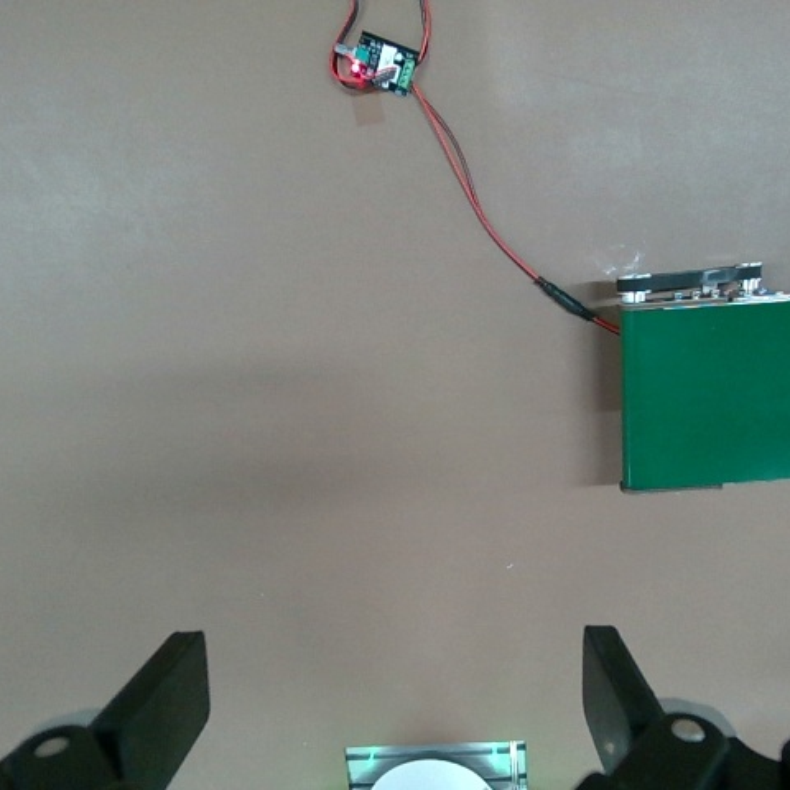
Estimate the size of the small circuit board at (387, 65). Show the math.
Physical size: about 4.8 cm
Endpoints: (355, 52), (411, 75)
Size in the image = sqrt((411 - 355)^2 + (75 - 52)^2) = 61 px
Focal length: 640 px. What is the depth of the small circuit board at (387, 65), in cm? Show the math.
Distance from the camera = focal length * physical size / size in the image = 640 * 4.8 / 61 = 50.4 cm
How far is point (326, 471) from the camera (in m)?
0.61
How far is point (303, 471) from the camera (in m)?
0.61
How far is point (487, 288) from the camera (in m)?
0.56
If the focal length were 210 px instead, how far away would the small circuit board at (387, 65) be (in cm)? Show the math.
Distance from the camera = focal length * physical size / size in the image = 210 * 4.8 / 61 = 16.5 cm
